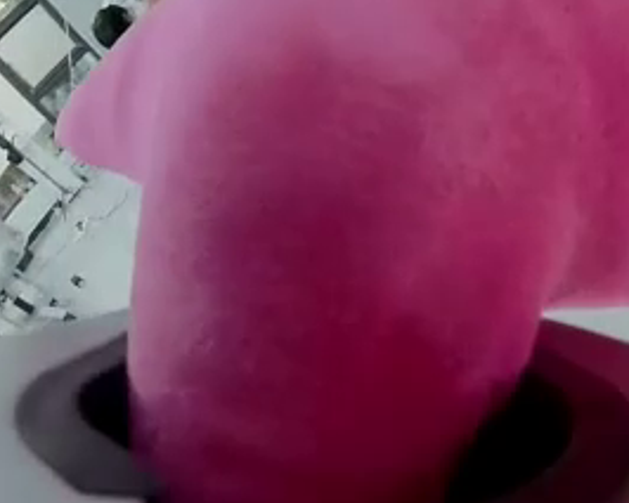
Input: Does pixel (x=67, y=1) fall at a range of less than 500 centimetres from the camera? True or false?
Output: True
